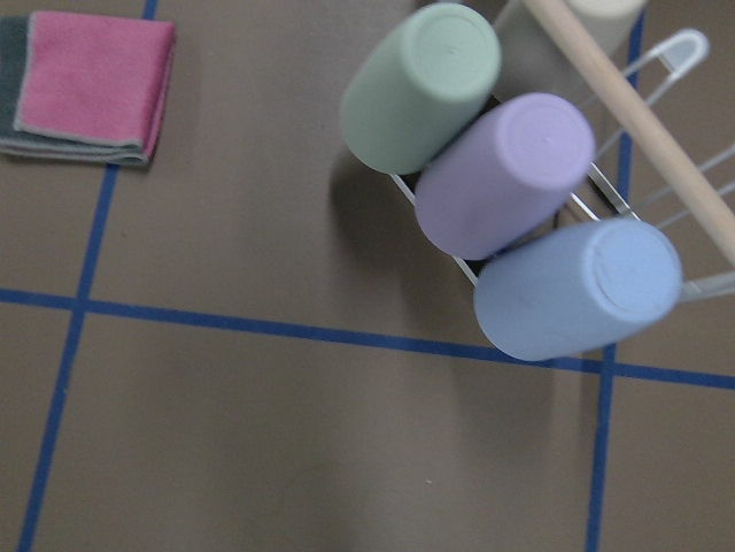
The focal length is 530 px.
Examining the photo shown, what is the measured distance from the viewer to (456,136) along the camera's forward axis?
277 mm

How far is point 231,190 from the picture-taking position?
0.39m

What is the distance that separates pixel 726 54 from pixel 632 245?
28.0 centimetres

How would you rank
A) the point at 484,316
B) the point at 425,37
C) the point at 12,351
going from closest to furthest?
1. the point at 425,37
2. the point at 484,316
3. the point at 12,351

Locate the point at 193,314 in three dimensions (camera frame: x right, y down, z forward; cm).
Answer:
(-12.5, 2.9, 37.9)

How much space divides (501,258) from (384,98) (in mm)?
108

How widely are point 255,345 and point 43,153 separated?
0.21 m

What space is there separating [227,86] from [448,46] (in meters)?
0.21

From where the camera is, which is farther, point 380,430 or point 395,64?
point 380,430

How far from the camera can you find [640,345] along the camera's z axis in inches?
15.37

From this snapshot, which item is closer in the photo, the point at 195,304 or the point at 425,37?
the point at 425,37

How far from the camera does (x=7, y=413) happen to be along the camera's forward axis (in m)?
0.37

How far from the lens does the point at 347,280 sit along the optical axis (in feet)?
1.26

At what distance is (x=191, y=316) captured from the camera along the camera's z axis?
0.38 meters

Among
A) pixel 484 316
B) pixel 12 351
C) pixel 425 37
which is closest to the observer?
pixel 425 37

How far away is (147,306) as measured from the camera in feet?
1.24

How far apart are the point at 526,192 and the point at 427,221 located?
0.07m

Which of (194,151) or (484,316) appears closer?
(484,316)

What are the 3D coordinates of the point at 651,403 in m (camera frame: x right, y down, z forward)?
(0.208, 0.095, 0.388)

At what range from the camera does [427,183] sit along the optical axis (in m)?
0.29

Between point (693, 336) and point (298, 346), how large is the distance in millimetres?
292

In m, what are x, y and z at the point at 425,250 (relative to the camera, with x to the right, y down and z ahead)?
(0.042, -0.018, 0.389)

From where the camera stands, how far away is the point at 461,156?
0.26 m
